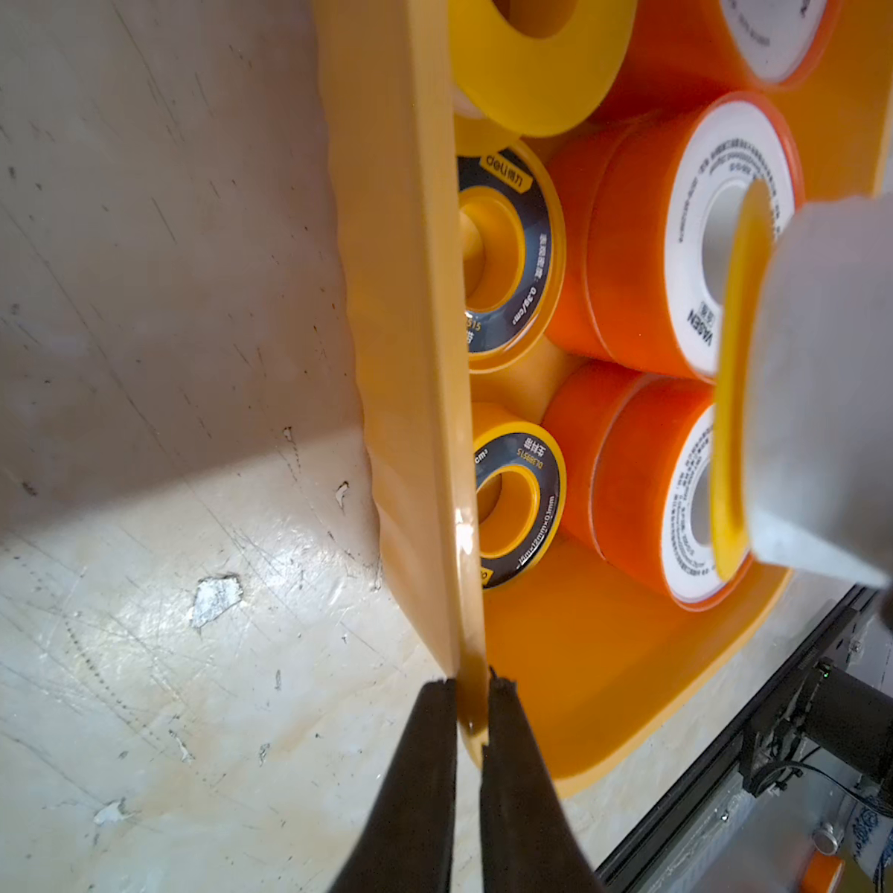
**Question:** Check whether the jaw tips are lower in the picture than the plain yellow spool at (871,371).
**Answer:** yes

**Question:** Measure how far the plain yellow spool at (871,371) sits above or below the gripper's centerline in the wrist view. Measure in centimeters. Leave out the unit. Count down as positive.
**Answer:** -6.9

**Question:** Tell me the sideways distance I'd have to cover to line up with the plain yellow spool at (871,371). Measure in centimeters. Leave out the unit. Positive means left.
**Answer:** -4.3

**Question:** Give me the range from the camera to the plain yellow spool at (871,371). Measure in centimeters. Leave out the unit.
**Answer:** 5.3

